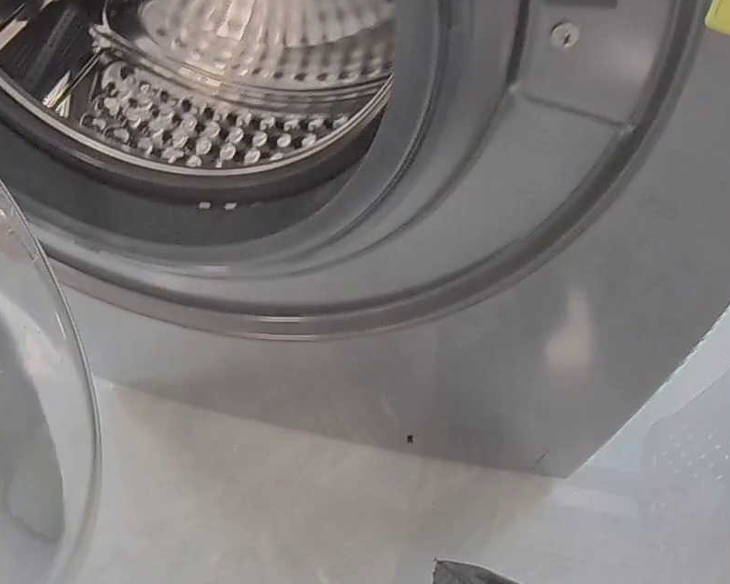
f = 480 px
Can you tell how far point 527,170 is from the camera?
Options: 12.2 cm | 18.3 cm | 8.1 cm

18.3 cm

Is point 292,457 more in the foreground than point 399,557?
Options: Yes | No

No

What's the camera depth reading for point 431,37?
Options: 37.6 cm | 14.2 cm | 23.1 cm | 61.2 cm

14.2 cm

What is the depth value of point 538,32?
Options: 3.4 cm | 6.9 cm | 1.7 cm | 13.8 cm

13.8 cm

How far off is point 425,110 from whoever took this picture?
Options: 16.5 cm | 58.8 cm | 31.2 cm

16.5 cm

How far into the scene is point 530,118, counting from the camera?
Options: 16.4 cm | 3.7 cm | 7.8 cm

16.4 cm

